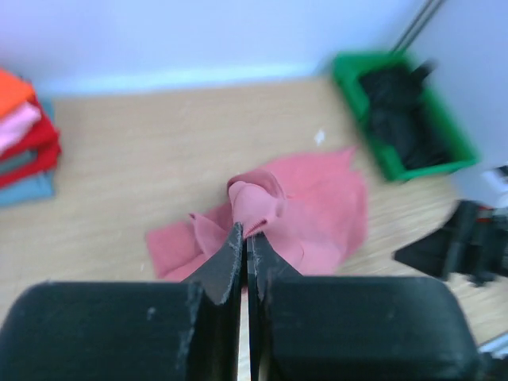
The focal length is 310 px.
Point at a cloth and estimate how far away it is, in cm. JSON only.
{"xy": [304, 198], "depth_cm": 65.1}
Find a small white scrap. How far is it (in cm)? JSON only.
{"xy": [320, 136], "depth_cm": 74.1}
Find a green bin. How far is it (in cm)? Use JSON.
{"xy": [350, 65], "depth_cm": 83.6}
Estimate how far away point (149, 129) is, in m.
0.646
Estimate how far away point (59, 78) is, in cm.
62.8
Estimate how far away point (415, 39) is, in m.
0.835
